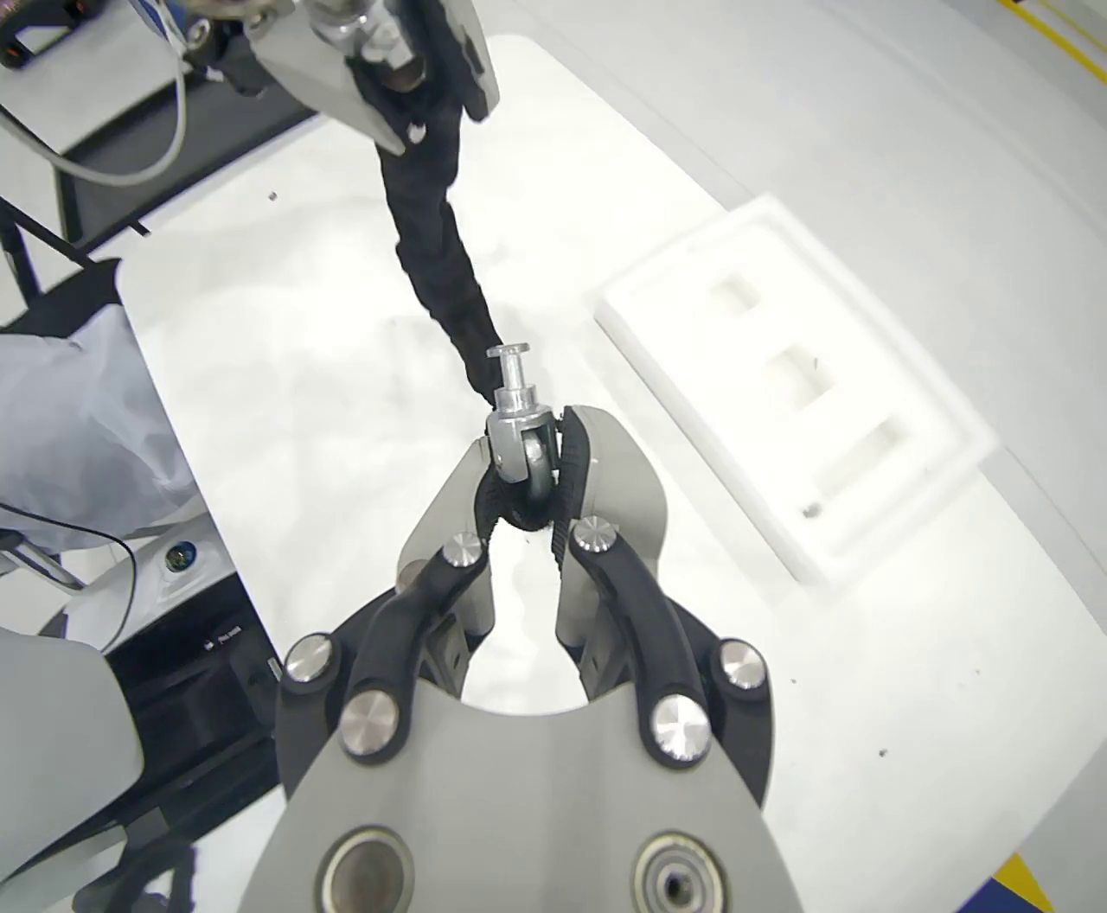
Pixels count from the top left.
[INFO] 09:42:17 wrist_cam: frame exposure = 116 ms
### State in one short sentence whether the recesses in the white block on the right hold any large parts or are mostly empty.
The recesses are mostly empty.

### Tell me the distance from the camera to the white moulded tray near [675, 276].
It's 38.6 centimetres away.

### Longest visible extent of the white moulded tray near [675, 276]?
It's 32.1 centimetres long.

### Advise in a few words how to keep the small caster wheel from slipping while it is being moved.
Grip it firmly and move slowly.

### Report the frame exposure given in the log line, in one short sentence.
The frame exposure was 116 ms.

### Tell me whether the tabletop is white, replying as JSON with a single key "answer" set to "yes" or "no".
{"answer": "yes"}

